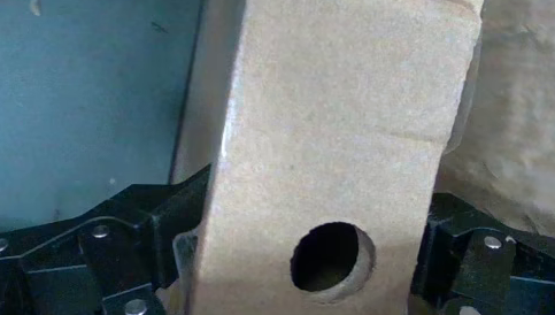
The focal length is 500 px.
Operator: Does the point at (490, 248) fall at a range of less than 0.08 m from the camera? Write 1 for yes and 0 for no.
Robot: 0
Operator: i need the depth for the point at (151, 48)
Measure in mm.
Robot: around 268 mm
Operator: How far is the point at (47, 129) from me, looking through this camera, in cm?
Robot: around 26.3 cm
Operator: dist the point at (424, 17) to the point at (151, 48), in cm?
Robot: around 18.8 cm
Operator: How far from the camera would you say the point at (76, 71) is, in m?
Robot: around 0.261 m
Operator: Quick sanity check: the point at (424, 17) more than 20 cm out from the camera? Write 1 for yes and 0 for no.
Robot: 0
